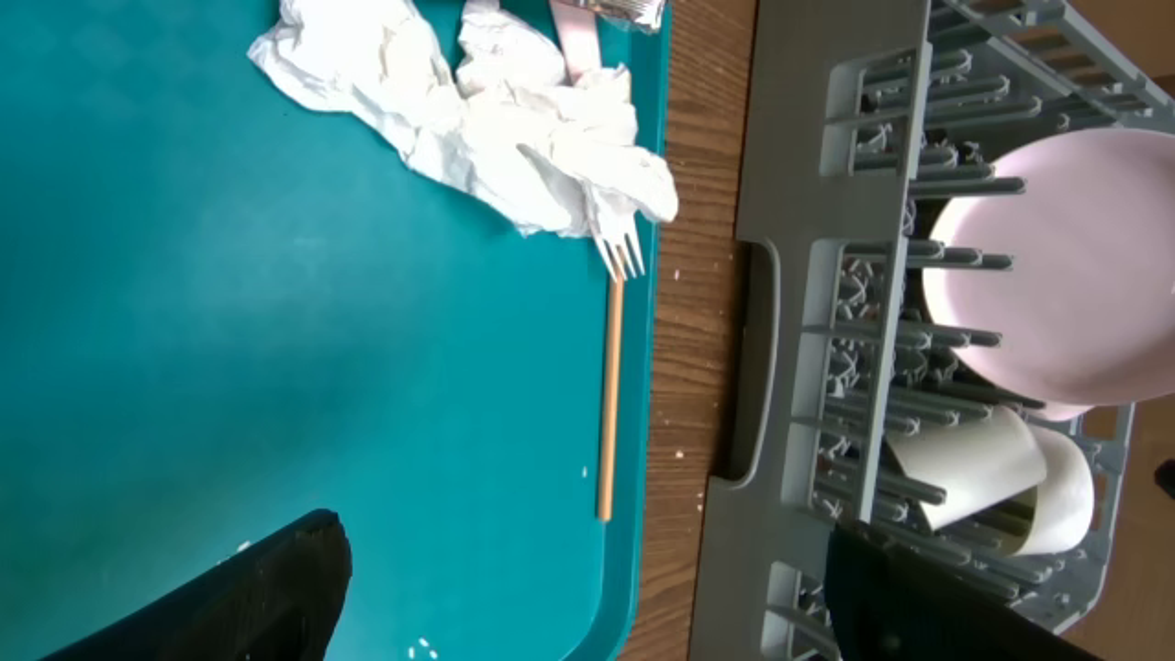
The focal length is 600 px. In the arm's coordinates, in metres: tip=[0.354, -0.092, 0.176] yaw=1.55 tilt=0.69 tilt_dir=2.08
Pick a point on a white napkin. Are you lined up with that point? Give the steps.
White napkin: at (520, 138)
Spot straight below the gripper: (328, 365)
Offset right in the image ≈ 0.069 m
Offset up in the image ≈ 0.091 m
Image right, in the arm's axes = (cos(yaw), sin(yaw)) = (cos(1.55), sin(1.55)) = (0.021, 1.000)
Image up, in the arm's axes = (-sin(yaw), cos(yaw)) = (-1.000, 0.021)
Move = offset right × image right + offset up × image up = 0.069 × (0.021, 1.000) + 0.091 × (-1.000, 0.021) = (-0.090, 0.071) m
Goal = tip + move = (0.354, -0.092) + (-0.090, 0.071) = (0.264, -0.021) m
Length of the move = √((-0.090)² + 0.071²) = 0.115 m
Lined up (within 0.02 m)? 0.115 ≥ 0.02, so no
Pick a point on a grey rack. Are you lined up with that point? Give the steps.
Grey rack: at (854, 48)
Spot straight below the gripper: (328, 365)
Offset right in the image ≈ 0.253 m
Offset up in the image ≈ 0.156 m
Image right, in the arm's axes = (cos(yaw), sin(yaw)) = (cos(1.55), sin(1.55)) = (0.021, 1.000)
Image up, in the arm's axes = (-sin(yaw), cos(yaw)) = (-1.000, 0.021)
Move = offset right × image right + offset up × image up = 0.253 × (0.021, 1.000) + 0.156 × (-1.000, 0.021) = (-0.151, 0.256) m
Goal = tip + move = (0.354, -0.092) + (-0.151, 0.256) = (0.203, 0.164) m
Length of the move = √((-0.151)² + 0.256²) = 0.297 m
Lined up (within 0.02 m)? 0.297 ≥ 0.02, so no
